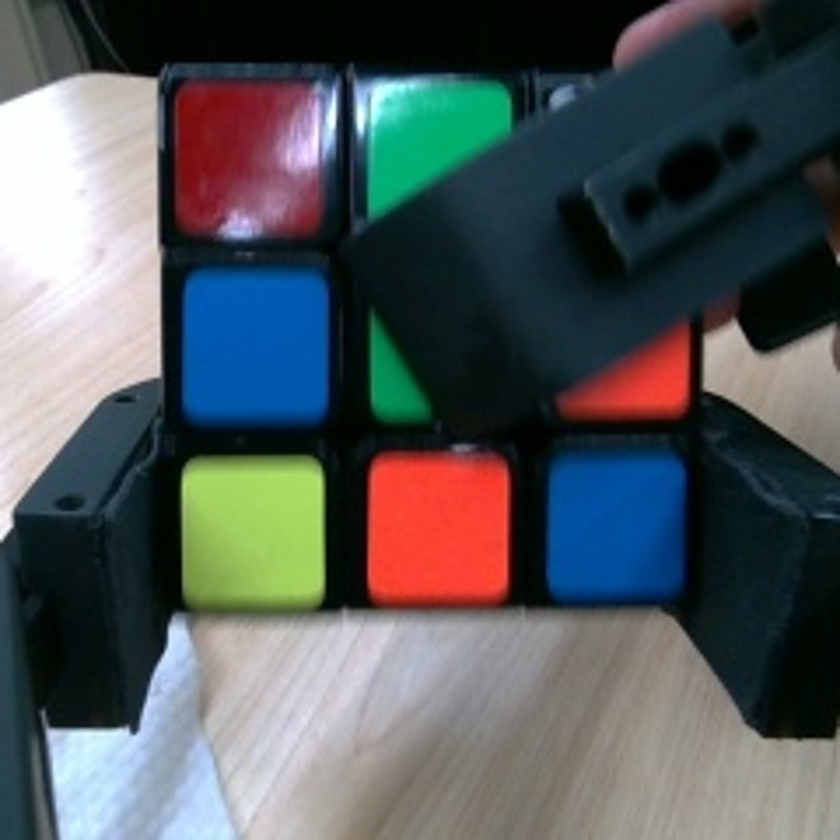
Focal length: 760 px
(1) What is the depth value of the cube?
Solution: 3.0 inches.
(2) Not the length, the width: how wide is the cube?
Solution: Maybe 0.6 inches.
